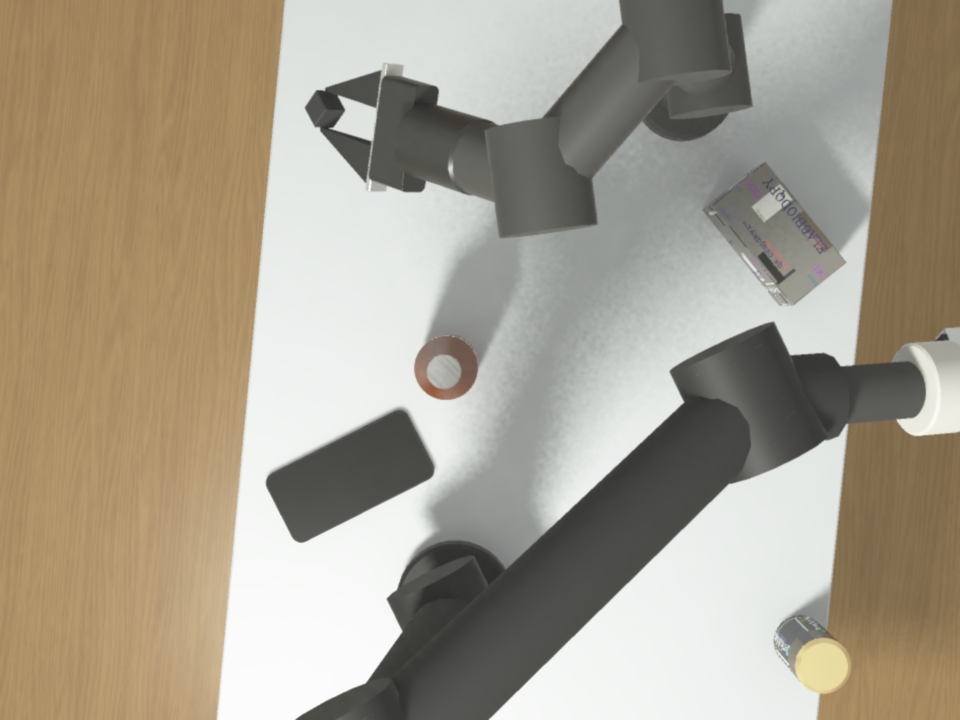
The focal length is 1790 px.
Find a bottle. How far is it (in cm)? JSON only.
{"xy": [446, 367], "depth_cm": 158.3}
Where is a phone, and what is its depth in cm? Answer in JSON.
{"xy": [350, 476], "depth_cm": 180.9}
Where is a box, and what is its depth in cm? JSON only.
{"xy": [774, 236], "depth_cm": 172.8}
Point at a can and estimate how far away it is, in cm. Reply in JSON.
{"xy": [812, 654], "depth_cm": 168.8}
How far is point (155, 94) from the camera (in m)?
2.497
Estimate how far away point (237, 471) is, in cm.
251.2
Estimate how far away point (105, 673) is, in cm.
252.1
